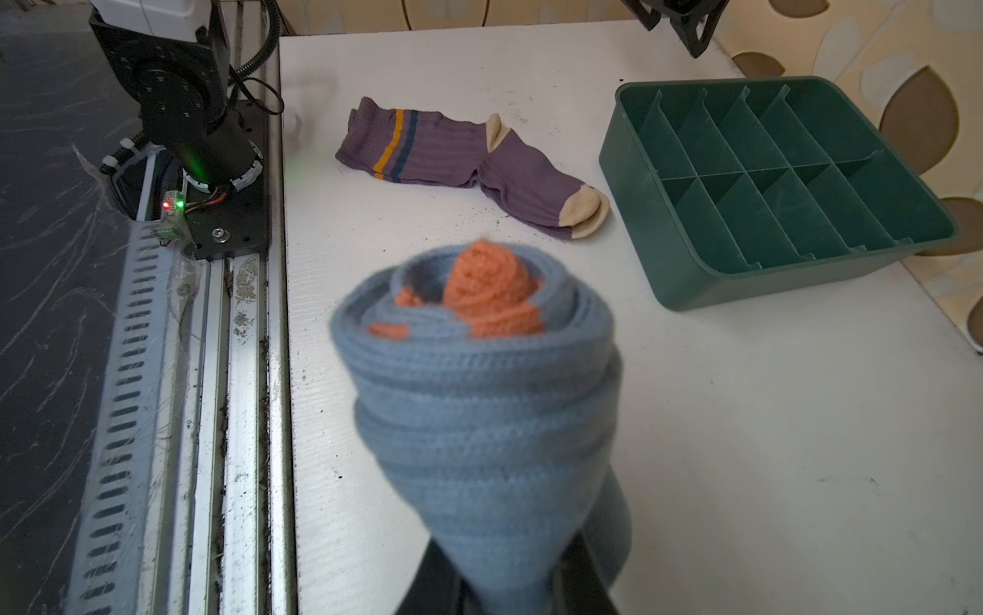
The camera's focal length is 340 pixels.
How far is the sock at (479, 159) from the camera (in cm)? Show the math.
Physical size ≈ 31.6 cm
Endpoints: (349, 117), (608, 202)
Size in pixels = sqrt((608 - 349)^2 + (202 - 117)^2) = 273 px
Distance = focal length * physical size / size in pixels = 340 * 31.6 / 273 = 39.4 cm
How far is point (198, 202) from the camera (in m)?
0.331
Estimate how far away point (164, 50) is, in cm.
23.9
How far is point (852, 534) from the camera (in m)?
0.289
